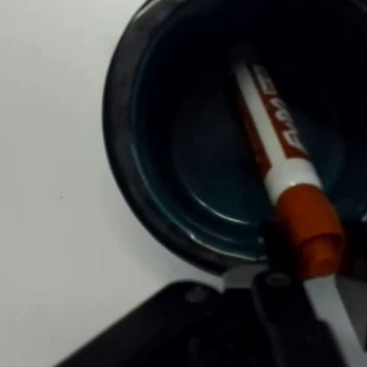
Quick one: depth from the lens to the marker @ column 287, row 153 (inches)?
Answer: 7in
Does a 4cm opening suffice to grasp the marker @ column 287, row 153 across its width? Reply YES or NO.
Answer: YES
